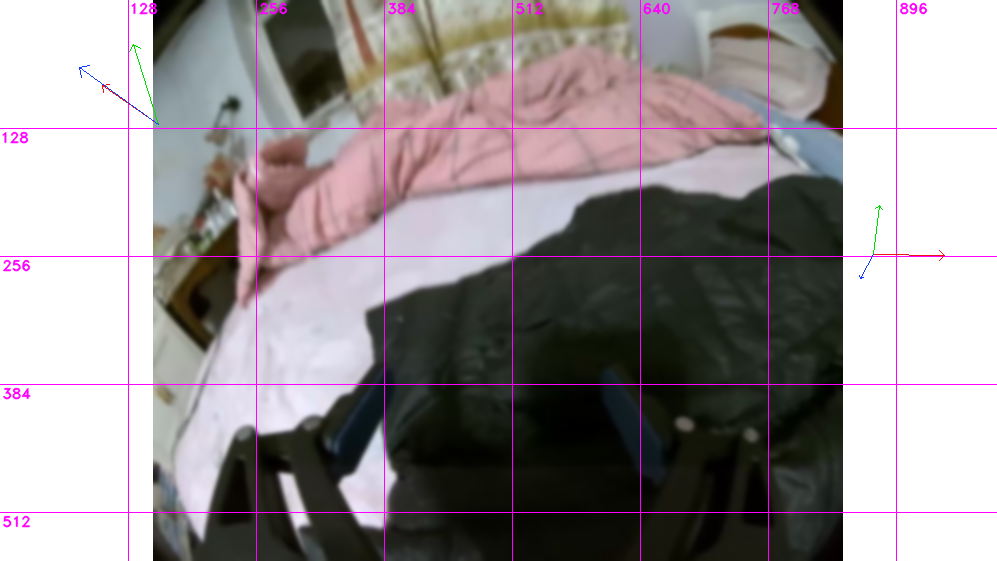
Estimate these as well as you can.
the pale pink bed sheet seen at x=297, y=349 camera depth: 30.3 cm
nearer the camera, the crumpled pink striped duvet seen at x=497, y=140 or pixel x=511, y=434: Pixel x=511, y=434
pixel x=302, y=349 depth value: 30.0 cm
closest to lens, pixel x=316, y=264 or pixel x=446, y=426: Pixel x=446, y=426
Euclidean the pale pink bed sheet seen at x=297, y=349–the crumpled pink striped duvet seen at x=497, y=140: 47.5 cm
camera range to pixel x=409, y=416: 14.3 cm
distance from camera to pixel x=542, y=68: 50.6 cm
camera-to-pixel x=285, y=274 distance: 50.3 cm
